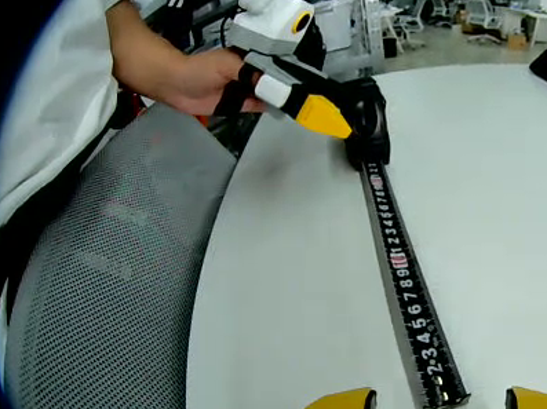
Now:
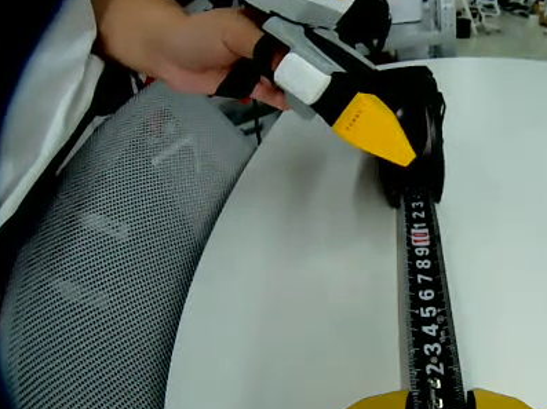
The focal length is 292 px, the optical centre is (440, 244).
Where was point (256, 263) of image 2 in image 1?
[264, 225]
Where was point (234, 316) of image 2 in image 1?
[252, 261]
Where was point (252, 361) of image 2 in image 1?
[272, 283]
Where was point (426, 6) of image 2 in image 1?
[354, 31]
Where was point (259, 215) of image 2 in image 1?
[257, 199]
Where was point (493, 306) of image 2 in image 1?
[437, 212]
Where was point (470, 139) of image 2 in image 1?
[406, 127]
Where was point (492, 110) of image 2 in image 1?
[420, 106]
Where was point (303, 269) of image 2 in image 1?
[303, 219]
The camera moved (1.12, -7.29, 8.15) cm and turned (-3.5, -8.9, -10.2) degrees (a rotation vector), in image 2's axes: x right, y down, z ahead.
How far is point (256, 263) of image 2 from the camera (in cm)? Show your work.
Same point in image 1: (264, 225)
Lens distortion: too large to triangulate
Estimated depth ≈ 18.0 cm
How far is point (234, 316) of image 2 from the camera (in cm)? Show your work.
Same point in image 1: (252, 261)
Lens distortion: too large to triangulate
Estimated depth ≈ 15.5 cm
